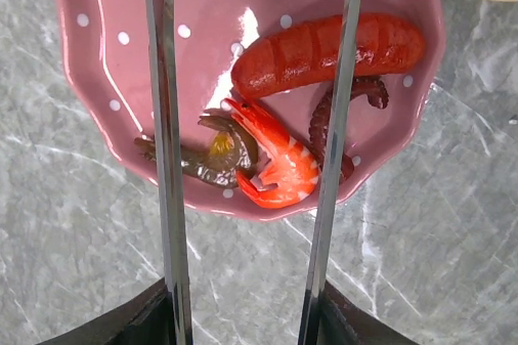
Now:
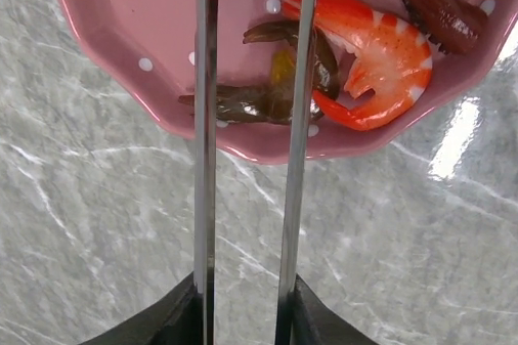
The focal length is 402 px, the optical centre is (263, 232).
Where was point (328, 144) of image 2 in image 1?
[236, 207]
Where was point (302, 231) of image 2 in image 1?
[198, 257]
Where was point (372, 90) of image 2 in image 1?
[276, 184]
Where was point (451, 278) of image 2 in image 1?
[297, 316]
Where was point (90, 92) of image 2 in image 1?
[53, 101]
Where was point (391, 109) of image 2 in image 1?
[285, 199]
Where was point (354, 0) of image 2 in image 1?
[280, 126]
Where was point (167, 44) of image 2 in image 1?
[137, 97]
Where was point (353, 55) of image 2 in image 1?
[270, 159]
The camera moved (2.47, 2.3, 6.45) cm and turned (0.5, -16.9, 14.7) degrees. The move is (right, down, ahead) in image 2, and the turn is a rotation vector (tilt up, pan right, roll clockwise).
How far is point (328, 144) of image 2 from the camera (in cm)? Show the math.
Match in image 1: (236, 207)
Lens distortion: small
With the camera's turn undone = (236, 207) rotated by (-0.5, 16.9, -14.7) degrees = (350, 202)
Parallax in y = 202 - 144 = 58 px
Pixels from centre = 202 - 232 = -30 px
Depth = (focal length × move down - pixels from centre × move ahead) / parallax = (402 × 2.3 - (-30) × 6.45) / 58 = (924.6 - (-193.5)) / 58 = 1118.1 / 58 = 19.3 cm
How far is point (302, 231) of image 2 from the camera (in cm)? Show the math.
Match in image 1: (198, 257)
Lens distortion: small
With the camera's turn undone = (198, 257) rotated by (-0.5, 16.9, -14.7) degrees = (325, 261)
Parallax in y = 261 - 231 = 30 px
Pixels from centre = 261 - 232 = 29 px
Depth = (focal length × move down - pixels from centre × move ahead) / parallax = (402 × 2.3 - 29 × 6.45) / 30 = (924.6 - 187.05) / 30 = 737.55 / 30 = 24.6 cm
